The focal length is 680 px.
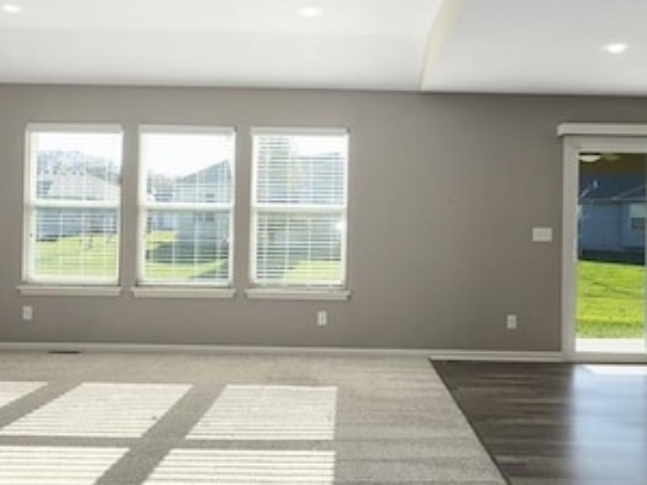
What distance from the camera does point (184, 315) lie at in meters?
6.45

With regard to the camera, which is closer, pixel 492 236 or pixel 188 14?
pixel 188 14

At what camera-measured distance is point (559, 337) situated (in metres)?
6.19

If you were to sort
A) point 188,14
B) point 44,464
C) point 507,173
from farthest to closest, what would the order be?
point 507,173 > point 188,14 > point 44,464

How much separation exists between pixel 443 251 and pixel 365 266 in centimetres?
74

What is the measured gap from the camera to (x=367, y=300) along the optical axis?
634 cm

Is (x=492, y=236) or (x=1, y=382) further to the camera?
(x=492, y=236)

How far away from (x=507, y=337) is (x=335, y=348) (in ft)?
5.25

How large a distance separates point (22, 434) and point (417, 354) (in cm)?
351

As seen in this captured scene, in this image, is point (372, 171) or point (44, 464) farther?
point (372, 171)

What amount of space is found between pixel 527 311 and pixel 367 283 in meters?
1.50

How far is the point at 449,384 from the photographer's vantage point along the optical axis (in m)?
5.16

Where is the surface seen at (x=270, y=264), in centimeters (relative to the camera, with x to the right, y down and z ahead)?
(-49, 20, 649)

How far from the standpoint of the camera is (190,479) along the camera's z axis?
3169 millimetres

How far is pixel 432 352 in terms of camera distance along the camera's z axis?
20.7 ft

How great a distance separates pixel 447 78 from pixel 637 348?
304cm

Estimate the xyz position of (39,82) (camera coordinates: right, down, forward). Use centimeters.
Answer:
(-263, -149, 646)

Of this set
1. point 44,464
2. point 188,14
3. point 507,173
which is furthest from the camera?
point 507,173

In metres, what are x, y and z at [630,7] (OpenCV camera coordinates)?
(1.76, -1.34, 3.77)

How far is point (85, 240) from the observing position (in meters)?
6.54

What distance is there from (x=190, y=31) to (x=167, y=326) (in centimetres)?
270

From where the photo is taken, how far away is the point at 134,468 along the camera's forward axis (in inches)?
130

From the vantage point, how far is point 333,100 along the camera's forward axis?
6352 mm
